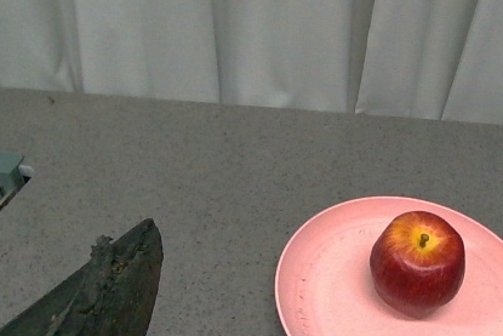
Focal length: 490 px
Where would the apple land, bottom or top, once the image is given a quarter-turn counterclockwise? top
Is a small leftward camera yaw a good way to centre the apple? no
